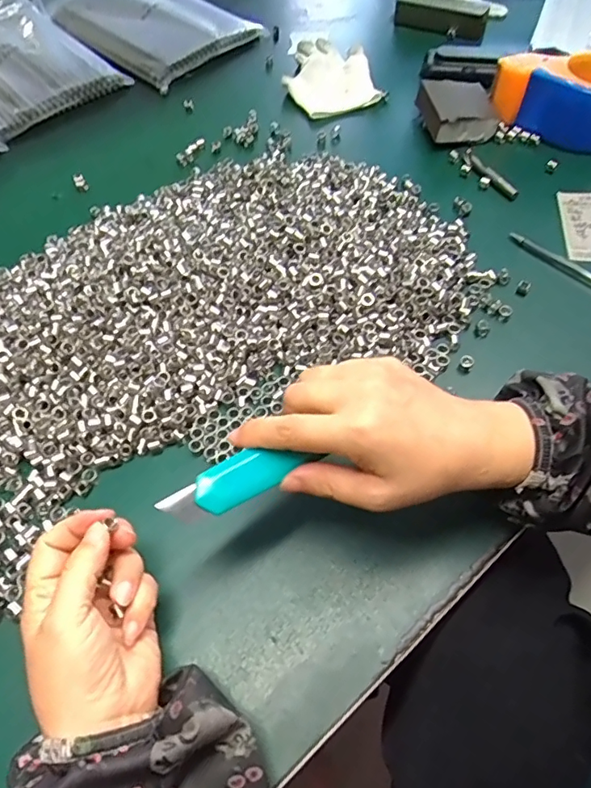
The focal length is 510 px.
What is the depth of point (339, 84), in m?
0.614
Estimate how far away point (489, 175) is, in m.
0.499
